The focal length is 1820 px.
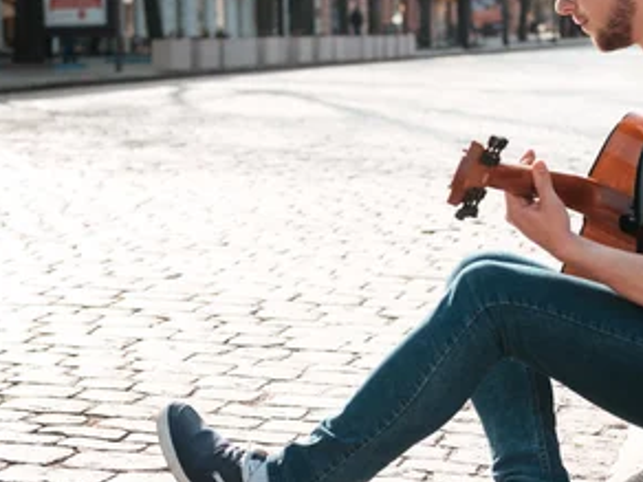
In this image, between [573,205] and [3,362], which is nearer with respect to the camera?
[573,205]

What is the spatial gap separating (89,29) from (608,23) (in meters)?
30.3

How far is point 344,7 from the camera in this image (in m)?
50.2

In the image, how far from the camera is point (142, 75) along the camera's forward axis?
31.6 meters

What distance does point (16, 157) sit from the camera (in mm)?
13704

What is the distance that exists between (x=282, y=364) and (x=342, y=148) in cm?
865

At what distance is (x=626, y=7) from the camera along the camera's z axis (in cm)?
343

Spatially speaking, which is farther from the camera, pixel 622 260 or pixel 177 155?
pixel 177 155

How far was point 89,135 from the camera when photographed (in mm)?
16092

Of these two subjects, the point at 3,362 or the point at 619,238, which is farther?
the point at 3,362

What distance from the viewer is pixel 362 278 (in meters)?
7.62

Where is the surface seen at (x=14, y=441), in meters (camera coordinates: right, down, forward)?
(-0.82, 0.53, 4.82)

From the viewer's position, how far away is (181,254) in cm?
835

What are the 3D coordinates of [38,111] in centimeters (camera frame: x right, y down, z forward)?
(-319, -146, 2043)

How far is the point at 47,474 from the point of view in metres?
4.49

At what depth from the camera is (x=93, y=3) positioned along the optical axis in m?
33.0

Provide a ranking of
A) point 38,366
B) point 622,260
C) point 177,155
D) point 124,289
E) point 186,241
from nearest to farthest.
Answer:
1. point 622,260
2. point 38,366
3. point 124,289
4. point 186,241
5. point 177,155

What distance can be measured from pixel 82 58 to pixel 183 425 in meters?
40.0

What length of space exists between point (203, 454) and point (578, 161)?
9054mm

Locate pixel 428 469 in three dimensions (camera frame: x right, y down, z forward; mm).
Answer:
(268, 575, 4587)

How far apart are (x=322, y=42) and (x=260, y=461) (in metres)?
42.2

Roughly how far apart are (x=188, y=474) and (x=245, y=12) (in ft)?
214

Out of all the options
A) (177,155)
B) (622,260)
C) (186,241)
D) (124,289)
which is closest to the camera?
(622,260)
